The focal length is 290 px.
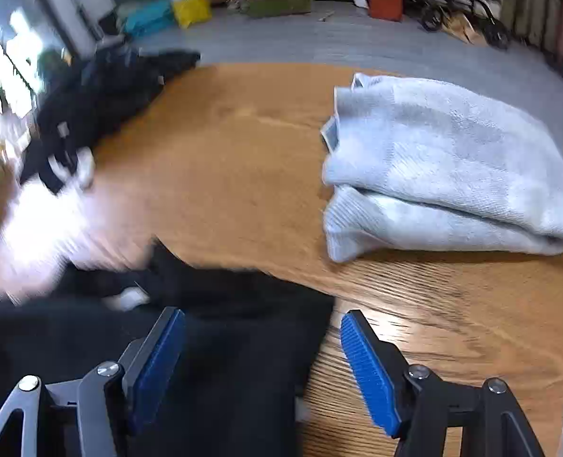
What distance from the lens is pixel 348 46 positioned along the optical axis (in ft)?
4.150

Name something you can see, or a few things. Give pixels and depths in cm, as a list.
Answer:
- garment (229, 383): 17.8 cm
- folded light grey sweater (448, 169): 21.6 cm

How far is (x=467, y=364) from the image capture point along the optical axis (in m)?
0.194

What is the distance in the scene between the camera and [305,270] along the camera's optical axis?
25.8cm

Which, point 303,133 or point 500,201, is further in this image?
point 303,133

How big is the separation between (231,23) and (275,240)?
6.644ft

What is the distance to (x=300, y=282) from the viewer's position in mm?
253

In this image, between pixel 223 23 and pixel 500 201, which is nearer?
pixel 500 201

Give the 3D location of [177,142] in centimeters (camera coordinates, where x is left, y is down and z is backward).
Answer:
(14.2, -12.1, -37.5)

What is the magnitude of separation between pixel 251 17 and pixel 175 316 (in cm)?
216.2

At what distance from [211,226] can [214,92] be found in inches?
10.22

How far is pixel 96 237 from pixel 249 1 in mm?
1972

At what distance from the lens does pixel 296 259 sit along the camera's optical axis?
265 mm

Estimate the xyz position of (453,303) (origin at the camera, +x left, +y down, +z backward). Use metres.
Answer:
(-0.155, 0.066, -0.224)

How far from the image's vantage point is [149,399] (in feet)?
0.227

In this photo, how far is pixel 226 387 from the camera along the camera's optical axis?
0.176 m

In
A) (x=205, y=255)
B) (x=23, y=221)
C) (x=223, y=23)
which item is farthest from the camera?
(x=223, y=23)

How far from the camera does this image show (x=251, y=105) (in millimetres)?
391
